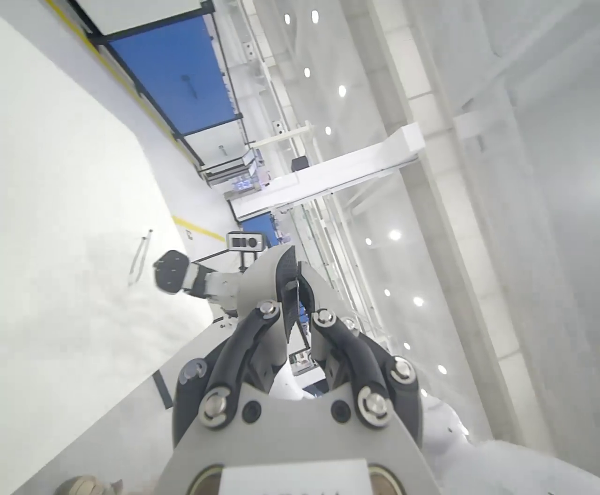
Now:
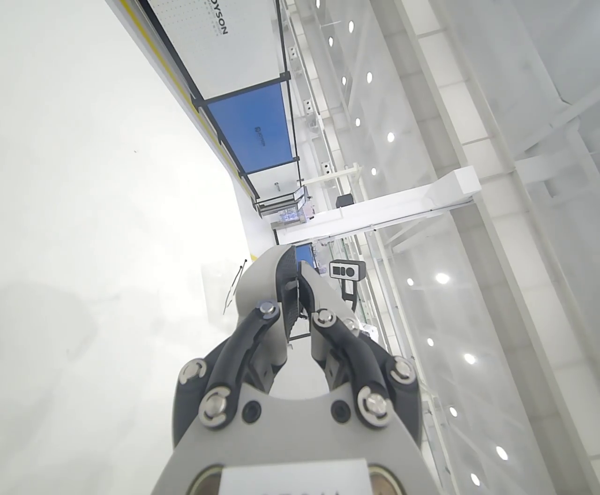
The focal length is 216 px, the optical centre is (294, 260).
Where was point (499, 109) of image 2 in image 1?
[443, 60]
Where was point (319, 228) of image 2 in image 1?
[276, 195]
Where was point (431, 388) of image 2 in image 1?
[389, 331]
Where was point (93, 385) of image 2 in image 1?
out of view
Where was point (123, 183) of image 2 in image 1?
out of view
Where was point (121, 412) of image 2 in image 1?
out of view
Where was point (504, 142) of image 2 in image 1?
[446, 95]
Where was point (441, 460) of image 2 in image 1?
hidden
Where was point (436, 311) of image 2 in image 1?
[389, 264]
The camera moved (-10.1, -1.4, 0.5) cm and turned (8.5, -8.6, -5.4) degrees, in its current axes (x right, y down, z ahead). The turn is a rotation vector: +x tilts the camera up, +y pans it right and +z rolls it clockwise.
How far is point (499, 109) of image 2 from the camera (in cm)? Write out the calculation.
Same point in image 1: (443, 60)
Lens distortion: too large to triangulate
Depth: about 216.4 cm
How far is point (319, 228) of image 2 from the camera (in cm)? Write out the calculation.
Same point in image 1: (276, 195)
Lens distortion: small
Without the rotation = (276, 195) rotated by (-8.5, 8.6, 5.4) degrees = (313, 229)
Parallax in x = 313 - 319 = -6 px, too small to triangulate
Depth: about 312.7 cm
